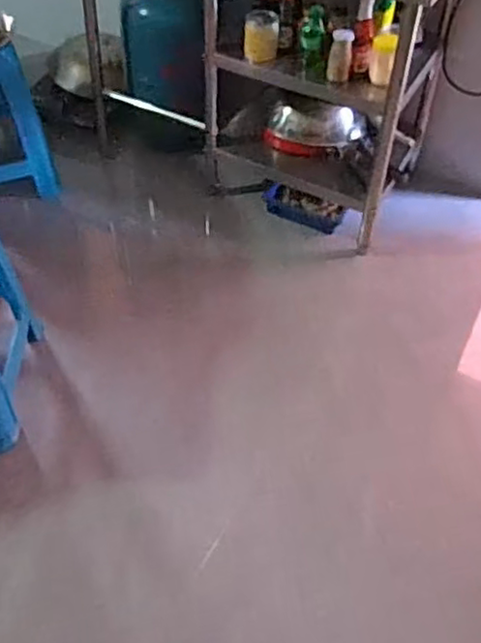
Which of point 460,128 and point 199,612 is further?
point 460,128

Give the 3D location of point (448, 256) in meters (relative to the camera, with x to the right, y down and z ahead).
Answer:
(0.600, -0.194, 1.954)

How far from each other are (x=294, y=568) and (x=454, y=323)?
3.105 ft

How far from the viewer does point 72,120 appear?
2216mm

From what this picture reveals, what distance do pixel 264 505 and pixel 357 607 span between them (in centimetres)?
24.3

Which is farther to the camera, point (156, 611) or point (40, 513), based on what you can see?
point (40, 513)

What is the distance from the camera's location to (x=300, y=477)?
57.48 inches

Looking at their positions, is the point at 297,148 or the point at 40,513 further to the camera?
the point at 297,148

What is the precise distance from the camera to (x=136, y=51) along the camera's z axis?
6.224ft

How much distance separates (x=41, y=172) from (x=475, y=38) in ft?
4.16

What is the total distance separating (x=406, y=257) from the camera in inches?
74.19

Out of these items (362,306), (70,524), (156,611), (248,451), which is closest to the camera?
(156,611)

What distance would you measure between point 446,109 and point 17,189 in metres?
1.26

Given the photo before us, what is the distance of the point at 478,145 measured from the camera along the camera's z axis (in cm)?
184.7

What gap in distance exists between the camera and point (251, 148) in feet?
6.44

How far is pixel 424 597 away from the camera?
4.495ft

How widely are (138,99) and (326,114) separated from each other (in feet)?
1.86

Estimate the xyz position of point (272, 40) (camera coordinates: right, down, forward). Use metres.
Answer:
(0.081, -0.707, 1.620)

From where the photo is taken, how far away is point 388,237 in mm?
1863

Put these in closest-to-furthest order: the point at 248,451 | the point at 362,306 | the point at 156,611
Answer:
the point at 156,611
the point at 248,451
the point at 362,306

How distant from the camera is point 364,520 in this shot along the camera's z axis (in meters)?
1.40

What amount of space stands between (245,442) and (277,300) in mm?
506

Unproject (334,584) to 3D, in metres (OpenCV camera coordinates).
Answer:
(0.174, 0.476, 1.345)
